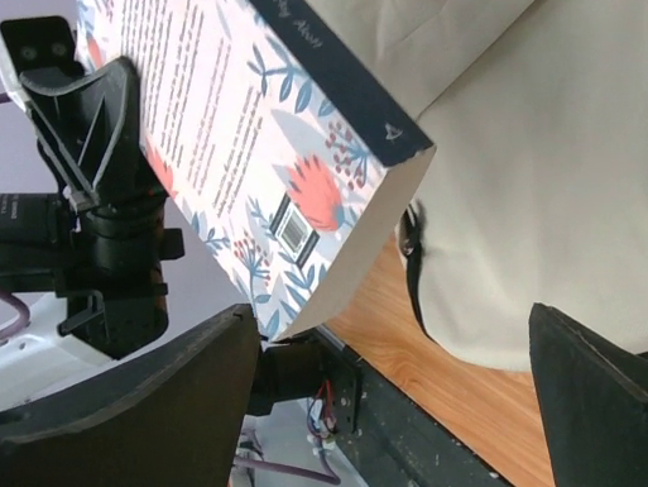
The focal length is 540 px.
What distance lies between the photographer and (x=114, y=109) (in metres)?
0.286

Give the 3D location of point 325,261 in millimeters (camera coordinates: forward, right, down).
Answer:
(206, 1, 7)

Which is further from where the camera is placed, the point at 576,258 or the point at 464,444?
the point at 464,444

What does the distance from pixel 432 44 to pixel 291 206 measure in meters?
0.149

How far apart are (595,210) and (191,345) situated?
0.578ft

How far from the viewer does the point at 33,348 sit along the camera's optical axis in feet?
1.461

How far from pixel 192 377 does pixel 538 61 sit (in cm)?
21.1

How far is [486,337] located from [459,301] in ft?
0.114

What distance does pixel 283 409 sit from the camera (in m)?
0.781

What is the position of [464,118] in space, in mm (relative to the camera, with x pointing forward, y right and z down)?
(292, 78, -69)

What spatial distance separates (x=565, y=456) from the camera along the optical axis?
109 millimetres

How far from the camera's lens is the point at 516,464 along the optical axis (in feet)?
1.109

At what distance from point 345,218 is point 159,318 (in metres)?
0.299

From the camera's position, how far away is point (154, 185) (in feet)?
1.093

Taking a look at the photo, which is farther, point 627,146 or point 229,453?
point 627,146

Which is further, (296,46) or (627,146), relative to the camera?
(627,146)

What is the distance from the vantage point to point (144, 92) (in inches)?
10.57

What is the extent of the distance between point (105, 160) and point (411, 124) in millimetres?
187

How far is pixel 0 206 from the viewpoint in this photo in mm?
379

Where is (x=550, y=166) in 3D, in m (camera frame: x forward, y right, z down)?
(0.235, 0.102, -0.035)

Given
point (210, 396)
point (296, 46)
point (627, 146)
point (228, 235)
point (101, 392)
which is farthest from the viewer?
point (228, 235)

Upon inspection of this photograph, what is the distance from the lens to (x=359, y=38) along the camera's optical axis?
39.9 cm

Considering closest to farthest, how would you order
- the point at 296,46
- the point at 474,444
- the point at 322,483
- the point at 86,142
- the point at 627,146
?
the point at 296,46, the point at 627,146, the point at 86,142, the point at 474,444, the point at 322,483
